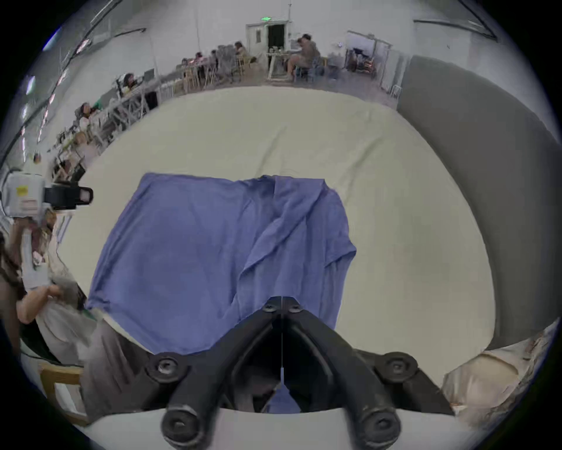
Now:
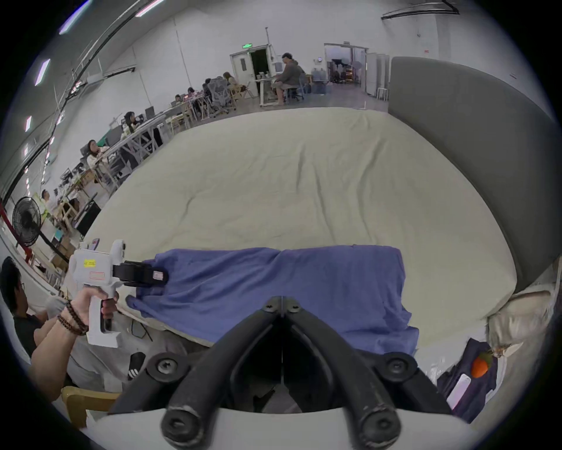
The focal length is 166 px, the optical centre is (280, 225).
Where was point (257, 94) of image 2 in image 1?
[266, 67]
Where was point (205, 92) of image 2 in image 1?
[213, 58]
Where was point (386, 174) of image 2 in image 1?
[370, 181]
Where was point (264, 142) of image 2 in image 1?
[242, 121]
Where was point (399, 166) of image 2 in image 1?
[390, 174]
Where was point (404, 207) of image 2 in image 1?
[380, 230]
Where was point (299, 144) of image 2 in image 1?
[278, 127]
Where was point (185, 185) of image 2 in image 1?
[149, 162]
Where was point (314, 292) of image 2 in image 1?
[229, 320]
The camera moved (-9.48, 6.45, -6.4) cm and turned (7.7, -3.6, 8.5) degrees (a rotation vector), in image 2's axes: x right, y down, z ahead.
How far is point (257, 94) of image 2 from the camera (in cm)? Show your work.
Same point in image 1: (266, 67)
Lens distortion: too large to triangulate
Estimated depth ≈ 521.7 cm
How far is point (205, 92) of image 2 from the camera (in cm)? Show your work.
Same point in image 1: (213, 58)
Lens distortion: too large to triangulate
Estimated depth ≈ 313.2 cm
